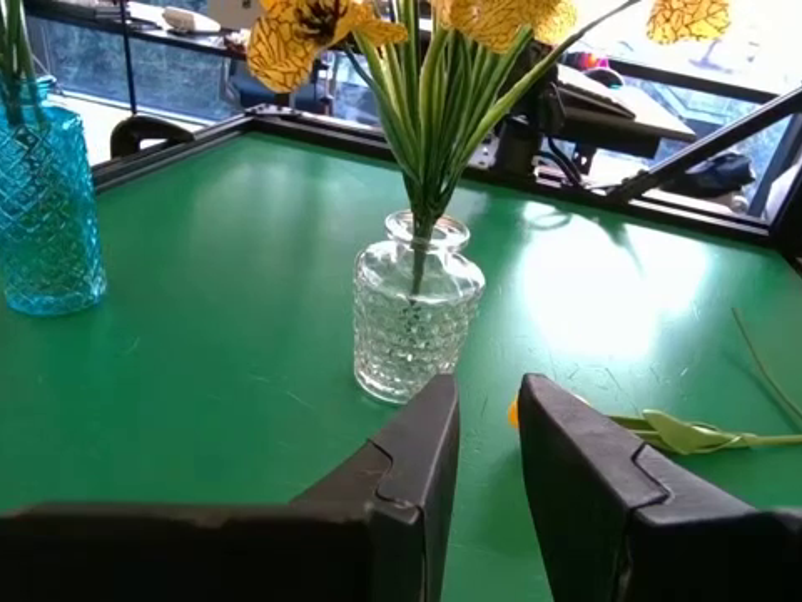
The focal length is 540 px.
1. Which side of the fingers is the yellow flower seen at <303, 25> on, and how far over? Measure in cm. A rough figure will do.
left by 4
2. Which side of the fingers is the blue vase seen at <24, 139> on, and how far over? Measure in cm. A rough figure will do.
left by 23
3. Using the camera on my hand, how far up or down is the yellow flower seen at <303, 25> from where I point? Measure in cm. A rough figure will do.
up by 8
